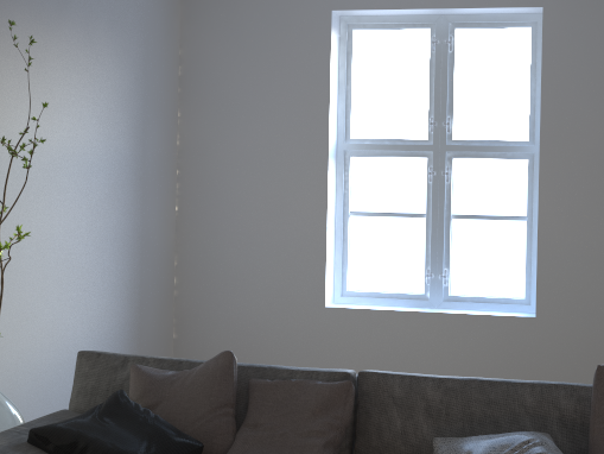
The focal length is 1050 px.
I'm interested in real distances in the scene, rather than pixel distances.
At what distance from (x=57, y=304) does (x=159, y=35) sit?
5.90 feet

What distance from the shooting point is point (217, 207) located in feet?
20.5

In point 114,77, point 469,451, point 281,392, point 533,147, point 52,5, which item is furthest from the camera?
point 533,147

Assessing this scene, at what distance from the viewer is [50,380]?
16.3 ft

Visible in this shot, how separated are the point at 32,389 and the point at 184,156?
6.38ft

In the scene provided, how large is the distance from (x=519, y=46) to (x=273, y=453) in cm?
332

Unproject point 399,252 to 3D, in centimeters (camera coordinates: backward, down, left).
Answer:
(-623, 15, -58)

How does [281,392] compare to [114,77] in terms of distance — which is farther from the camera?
[114,77]

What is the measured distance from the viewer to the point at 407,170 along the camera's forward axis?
6.20 metres

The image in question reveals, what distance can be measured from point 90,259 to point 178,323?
3.82ft

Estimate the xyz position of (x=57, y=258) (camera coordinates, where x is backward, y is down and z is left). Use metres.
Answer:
(-4.99, 0.15, 1.14)

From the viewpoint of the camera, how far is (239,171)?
6219 millimetres

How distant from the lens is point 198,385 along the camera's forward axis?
12.3 feet

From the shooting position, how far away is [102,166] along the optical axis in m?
5.39

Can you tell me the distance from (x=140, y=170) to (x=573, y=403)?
3.07 m

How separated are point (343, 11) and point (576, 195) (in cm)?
169

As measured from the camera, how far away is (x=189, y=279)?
20.7ft

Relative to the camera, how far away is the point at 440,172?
609 cm

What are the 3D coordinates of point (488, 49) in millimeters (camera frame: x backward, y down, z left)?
(-6045, -1032, -1083)

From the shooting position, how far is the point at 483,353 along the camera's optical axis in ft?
19.2

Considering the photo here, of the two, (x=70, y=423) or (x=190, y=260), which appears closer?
(x=70, y=423)

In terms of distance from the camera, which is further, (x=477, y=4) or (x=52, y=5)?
(x=477, y=4)

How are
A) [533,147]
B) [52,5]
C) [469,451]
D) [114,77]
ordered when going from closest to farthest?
[469,451], [52,5], [114,77], [533,147]
